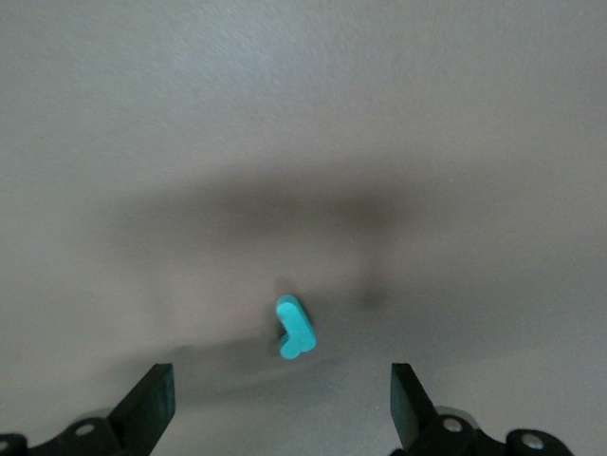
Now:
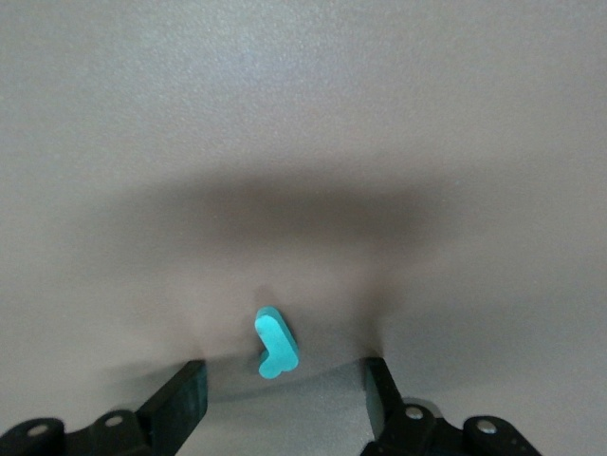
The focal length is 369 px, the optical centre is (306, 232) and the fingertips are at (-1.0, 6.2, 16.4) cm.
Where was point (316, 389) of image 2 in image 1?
[330, 368]
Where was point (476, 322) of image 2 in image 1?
[472, 303]
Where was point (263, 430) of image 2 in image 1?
[284, 407]
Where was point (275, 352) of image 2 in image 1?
[294, 335]
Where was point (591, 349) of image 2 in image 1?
[573, 322]
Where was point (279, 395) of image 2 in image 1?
[298, 374]
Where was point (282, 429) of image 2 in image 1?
[301, 406]
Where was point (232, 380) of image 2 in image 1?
[255, 361]
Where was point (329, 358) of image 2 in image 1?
[342, 340]
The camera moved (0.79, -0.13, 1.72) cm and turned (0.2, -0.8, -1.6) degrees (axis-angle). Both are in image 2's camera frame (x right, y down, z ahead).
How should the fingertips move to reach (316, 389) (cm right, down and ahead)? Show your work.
Same point in image 1: (330, 368)
Lens distortion: small
Corrected for the turn = (330, 368) rotated by (-0.2, 0.8, 1.6) degrees = (331, 370)
Shift in y = 370 - 389 = -19 px
Pixels from centre = 370 - 232 = 138 px
Depth = (focal length * move down - pixels from centre * move ahead) / shift = (369 * (-0.13) - 138 * 1.72) / (-19) = (-47.97 - 237.36) / (-19) = -285.33 / (-19) = 15.0 cm
Right of the camera = (x - centre x) * depth / focal length = (316 - 306) * 15.0 / 369 = 0.4 cm
Down from the camera = (y - centre y) * depth / focal length = (389 - 232) * 15.0 / 369 = 6.4 cm
From the fingertips = (right, down, depth) - fingertips = (0.4, 6.4, 15.0) - (-1.0, 6.2, 16.4) = (1.4, 0.2, -1.4) cm
Between the fingers? yes
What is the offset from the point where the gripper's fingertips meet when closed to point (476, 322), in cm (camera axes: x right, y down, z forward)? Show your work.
Same point in image 1: (472, 303)
Lens distortion: small
Corrected for the turn = (472, 303) rotated by (-0.2, 0.8, 1.6) degrees = (476, 310)
Shift in y = 310 - 322 = -12 px
Pixels from centre = 310 - 232 = 78 px
Depth = (focal length * move down - pixels from centre * move ahead) / shift = (369 * (-0.13) - 78 * 1.72) / (-12) = (-47.97 - 134.16) / (-12) = -182.13 / (-12) = 15.2 cm
Right of the camera = (x - centre x) * depth / focal length = (476 - 306) * 15.2 / 369 = 7.0 cm
Down from the camera = (y - centre y) * depth / focal length = (322 - 232) * 15.2 / 369 = 3.7 cm
From the fingertips = (right, down, depth) - fingertips = (7.0, 3.7, 15.2) - (-1.0, 6.2, 16.4) = (8.0, -2.5, -1.2) cm
Between the fingers? no
